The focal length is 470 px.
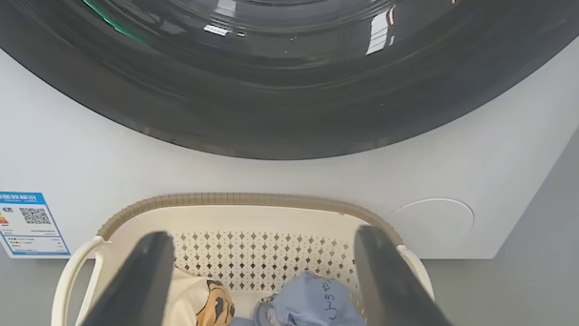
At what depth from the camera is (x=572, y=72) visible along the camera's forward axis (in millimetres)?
394

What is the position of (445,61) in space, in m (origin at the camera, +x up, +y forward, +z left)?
(0.074, 0.346, -0.115)

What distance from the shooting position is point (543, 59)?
0.335m

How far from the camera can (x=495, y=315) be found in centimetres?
54.3

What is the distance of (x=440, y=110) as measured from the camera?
36.3 centimetres

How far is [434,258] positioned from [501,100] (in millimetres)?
256

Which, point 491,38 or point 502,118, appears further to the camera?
point 502,118

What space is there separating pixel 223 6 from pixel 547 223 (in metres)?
0.550

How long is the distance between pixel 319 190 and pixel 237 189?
83 mm

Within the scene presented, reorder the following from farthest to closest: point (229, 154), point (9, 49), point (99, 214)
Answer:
point (99, 214) → point (229, 154) → point (9, 49)

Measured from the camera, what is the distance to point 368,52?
356 mm

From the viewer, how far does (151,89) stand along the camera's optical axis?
352 mm

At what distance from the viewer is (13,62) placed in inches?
14.04

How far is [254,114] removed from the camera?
1.211ft

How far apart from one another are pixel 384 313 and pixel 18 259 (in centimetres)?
57.7

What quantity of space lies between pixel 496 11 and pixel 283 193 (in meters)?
0.253

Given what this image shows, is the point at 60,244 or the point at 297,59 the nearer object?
the point at 297,59

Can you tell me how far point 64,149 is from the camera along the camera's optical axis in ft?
1.381

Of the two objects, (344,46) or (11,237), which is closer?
(344,46)

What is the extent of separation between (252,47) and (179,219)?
0.205 meters

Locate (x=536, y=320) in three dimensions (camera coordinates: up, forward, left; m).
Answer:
(-0.182, 0.542, -0.283)

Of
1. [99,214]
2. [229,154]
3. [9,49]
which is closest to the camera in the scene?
[9,49]

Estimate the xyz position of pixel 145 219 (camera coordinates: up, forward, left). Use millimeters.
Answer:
(-56, 458, 141)
